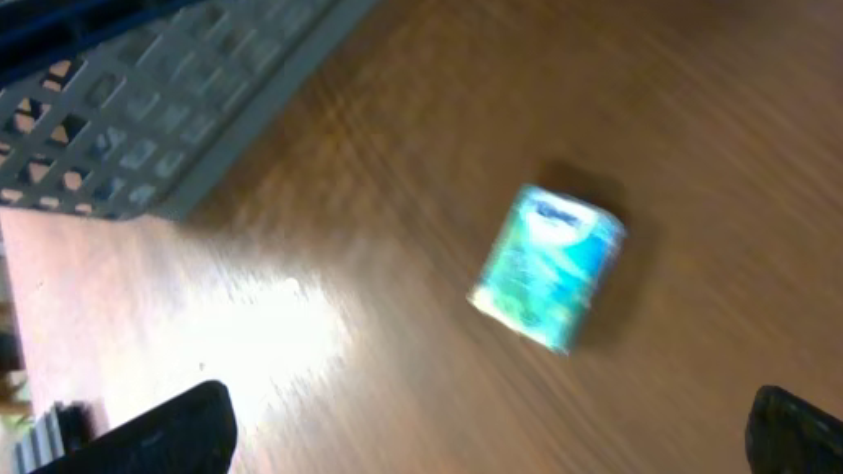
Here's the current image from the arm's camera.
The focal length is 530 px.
**Question:** Relative to the teal tissue pack, is the camera's pointing error a leftward one?
**Answer:** yes

**Question:** Suppose a robot drags the teal tissue pack a little to the left. Relative to the image, is that away from the centre or toward the centre?
**Answer:** toward the centre

